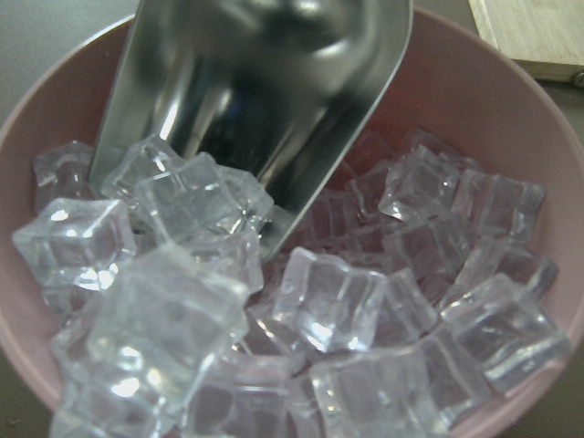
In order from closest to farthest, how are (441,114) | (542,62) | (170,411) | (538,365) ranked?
(170,411) → (538,365) → (441,114) → (542,62)

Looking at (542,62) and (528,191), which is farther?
(542,62)

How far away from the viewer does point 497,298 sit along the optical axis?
12.5 centimetres

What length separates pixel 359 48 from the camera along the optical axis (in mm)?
165

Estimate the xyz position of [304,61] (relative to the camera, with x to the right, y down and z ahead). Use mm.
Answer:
(5, -64, 169)

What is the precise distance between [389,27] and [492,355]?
0.12 metres

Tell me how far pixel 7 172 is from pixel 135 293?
96mm

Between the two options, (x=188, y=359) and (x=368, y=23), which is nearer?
(x=188, y=359)

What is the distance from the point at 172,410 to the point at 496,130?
16.9 cm

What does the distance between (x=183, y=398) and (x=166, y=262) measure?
0.106 ft

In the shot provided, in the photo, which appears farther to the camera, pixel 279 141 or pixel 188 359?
pixel 279 141

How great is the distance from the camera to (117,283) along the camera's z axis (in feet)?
0.34

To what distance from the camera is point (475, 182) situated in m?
0.18

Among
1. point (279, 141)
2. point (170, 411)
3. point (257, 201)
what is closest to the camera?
point (170, 411)

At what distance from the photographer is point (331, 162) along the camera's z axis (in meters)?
0.16

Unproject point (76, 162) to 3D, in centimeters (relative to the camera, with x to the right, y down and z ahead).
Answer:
(-8.6, -2.3, 16.9)

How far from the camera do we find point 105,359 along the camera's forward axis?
0.10 m

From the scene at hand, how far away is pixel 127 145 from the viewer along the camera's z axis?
0.17 metres

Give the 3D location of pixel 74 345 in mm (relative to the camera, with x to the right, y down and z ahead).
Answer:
(-52, 29, 101)

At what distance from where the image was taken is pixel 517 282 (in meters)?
0.14

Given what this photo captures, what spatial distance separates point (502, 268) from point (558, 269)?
0.074 ft

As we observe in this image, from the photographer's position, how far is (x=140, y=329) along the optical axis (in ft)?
0.32

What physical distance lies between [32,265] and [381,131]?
174mm
